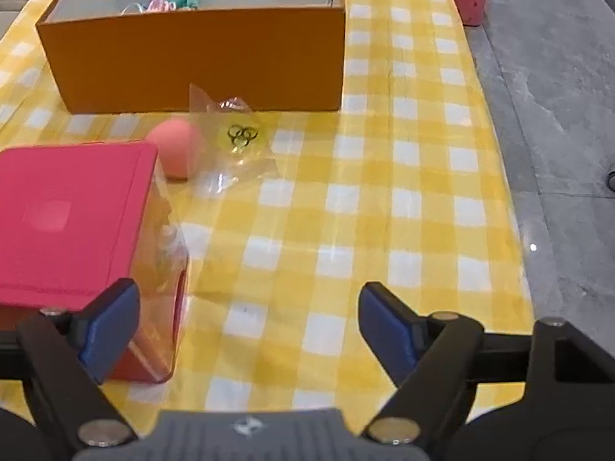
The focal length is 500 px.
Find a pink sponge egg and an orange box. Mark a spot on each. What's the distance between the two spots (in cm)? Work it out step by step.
Pink sponge egg: at (176, 137), depth ≈ 41.8 cm
Orange box: at (263, 39), depth ≈ 42.9 cm
Offset in the image plane ≈ 11.6 cm
Depth offset = 42.9 - 41.8 = 1.1 cm
Straight-line distance = √(offset in the image plane² + depth offset²) = √(11.6² + 1.1²) = 11.7 cm
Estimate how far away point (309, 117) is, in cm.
48.2
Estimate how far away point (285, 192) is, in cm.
42.1
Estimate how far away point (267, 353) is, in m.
0.326
